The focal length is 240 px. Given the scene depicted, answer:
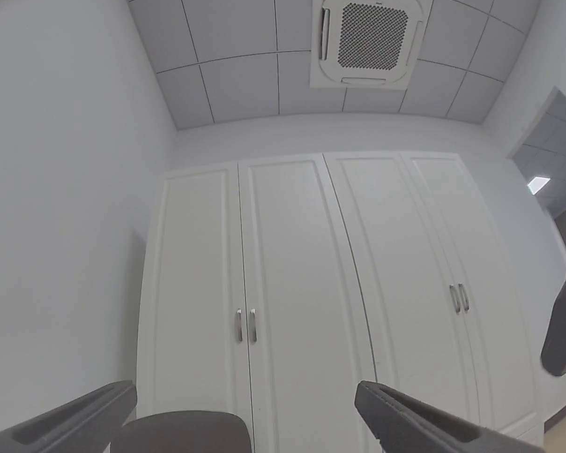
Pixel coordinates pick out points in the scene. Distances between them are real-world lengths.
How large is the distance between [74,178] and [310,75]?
1898 millimetres

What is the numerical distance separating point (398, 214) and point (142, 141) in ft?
4.921

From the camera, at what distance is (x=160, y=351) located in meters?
0.673

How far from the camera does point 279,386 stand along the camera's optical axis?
64.0 centimetres

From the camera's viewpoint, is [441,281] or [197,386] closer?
[197,386]

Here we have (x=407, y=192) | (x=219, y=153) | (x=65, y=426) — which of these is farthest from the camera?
(x=219, y=153)

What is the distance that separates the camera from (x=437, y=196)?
1.044 meters

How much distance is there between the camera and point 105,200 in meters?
0.917

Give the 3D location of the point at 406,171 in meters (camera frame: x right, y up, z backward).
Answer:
(0.584, 0.267, -1.111)

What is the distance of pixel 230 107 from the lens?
206.5 cm

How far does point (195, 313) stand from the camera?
751mm

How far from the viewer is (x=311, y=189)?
1.036 m

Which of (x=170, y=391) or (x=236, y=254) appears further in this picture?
(x=236, y=254)

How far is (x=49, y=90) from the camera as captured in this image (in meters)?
0.577

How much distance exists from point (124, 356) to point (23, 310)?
57.3 centimetres

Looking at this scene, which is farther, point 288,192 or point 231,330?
point 288,192

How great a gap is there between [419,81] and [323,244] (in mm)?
2149

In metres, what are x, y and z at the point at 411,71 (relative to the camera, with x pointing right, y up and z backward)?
(1.159, 1.383, -1.908)

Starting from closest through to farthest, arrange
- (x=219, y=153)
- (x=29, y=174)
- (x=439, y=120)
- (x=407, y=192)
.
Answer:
(x=29, y=174) → (x=407, y=192) → (x=219, y=153) → (x=439, y=120)

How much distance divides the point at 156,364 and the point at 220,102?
6.762ft

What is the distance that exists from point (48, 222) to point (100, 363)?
56.9cm

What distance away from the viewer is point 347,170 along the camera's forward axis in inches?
43.25

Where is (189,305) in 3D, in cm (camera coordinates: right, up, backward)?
(-31.8, -26.8, -76.5)
